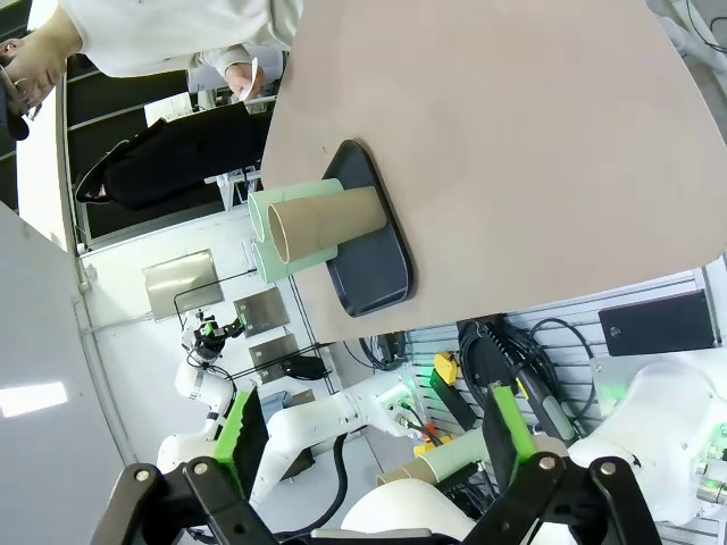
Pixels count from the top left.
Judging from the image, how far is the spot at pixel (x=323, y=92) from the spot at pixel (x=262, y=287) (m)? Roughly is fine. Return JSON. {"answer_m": 4.0}
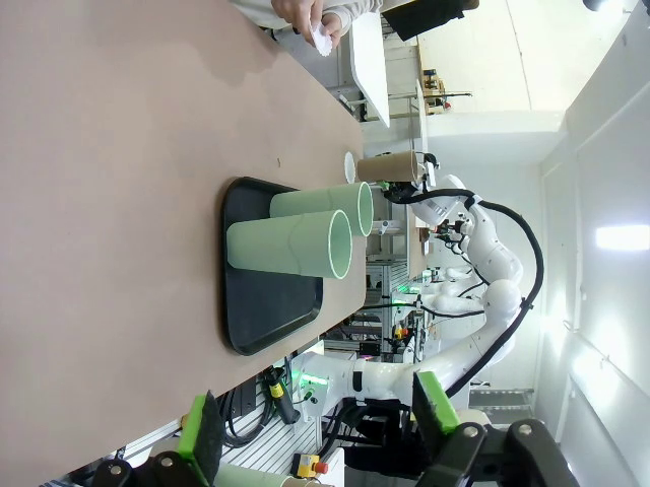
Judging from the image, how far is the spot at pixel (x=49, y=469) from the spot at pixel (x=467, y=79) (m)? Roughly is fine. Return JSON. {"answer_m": 3.9}
